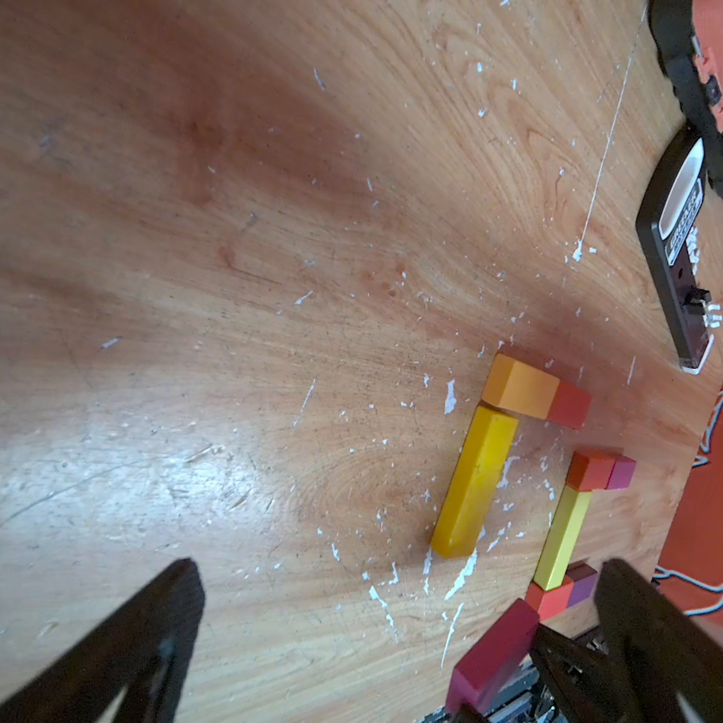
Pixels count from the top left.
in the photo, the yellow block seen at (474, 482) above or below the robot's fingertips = above
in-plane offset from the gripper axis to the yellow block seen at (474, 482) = right 1.9 inches and down 3.6 inches
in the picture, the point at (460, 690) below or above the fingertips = below
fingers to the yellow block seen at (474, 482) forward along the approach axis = 4.9 inches
